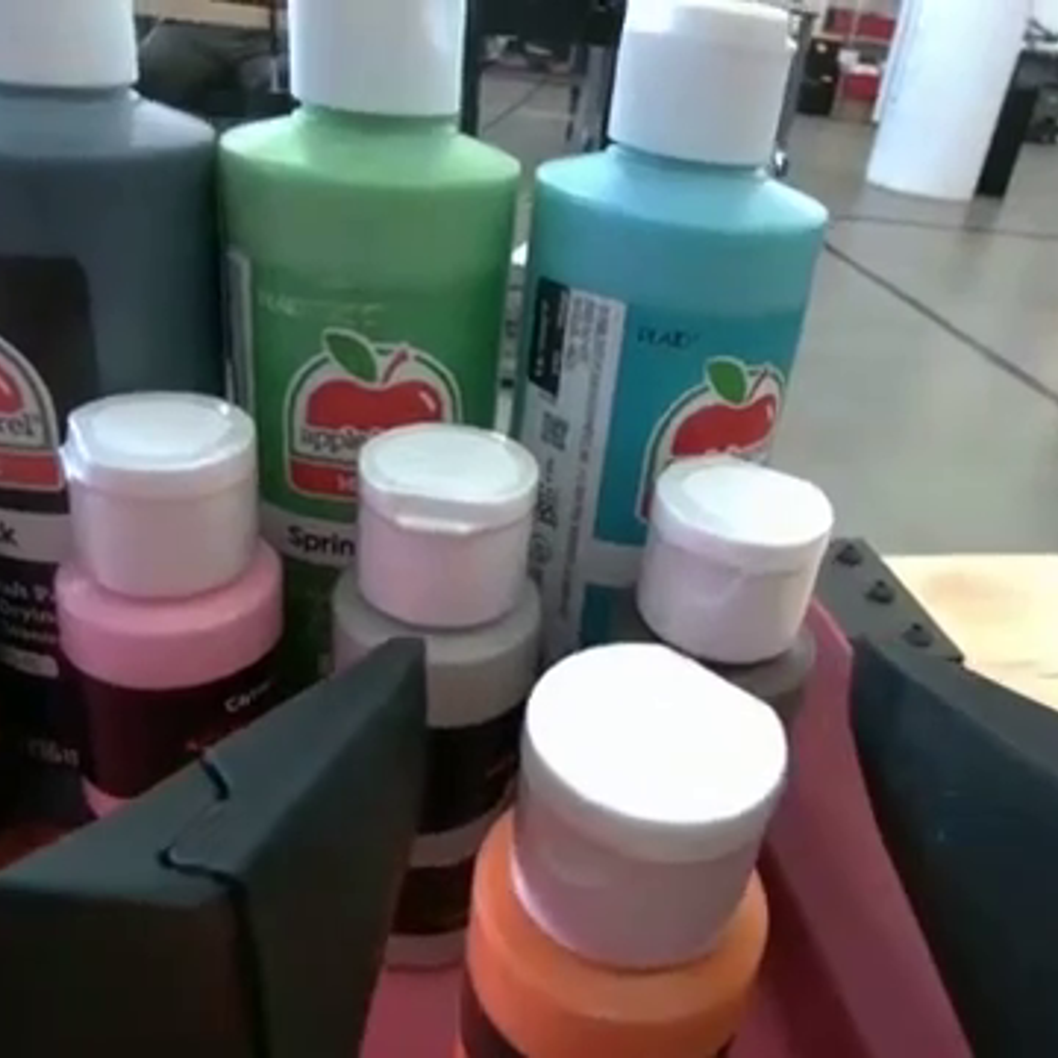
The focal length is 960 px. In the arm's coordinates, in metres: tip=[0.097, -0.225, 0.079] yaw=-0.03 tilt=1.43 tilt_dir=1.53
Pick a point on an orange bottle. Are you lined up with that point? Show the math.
Orange bottle: at (621, 853)
Spot straight below the gripper: (663, 680)
Error right in the picture ≈ -0.006 m
Error up in the picture ≈ -0.026 m
Picture right, in the arm's axes = (cos(yaw), sin(yaw)) = (cos(-0.03), sin(-0.03)) = (1.000, -0.030)
Picture up, in the arm's axes = (-sin(yaw), cos(yaw)) = (0.030, 1.000)
Move = error right × picture right + error up × picture up = -0.006 × (1.000, -0.030) + (-0.026) × (0.030, 1.000) = (-0.007, -0.026) m
Goal = tip + move = (0.097, -0.225) + (-0.007, -0.026) = (0.090, -0.251) m
Length of the move = √((-0.007)² + (-0.026)²) = 0.027 m
Lined up (within 0.02 m)? 0.027 ≥ 0.02, so no
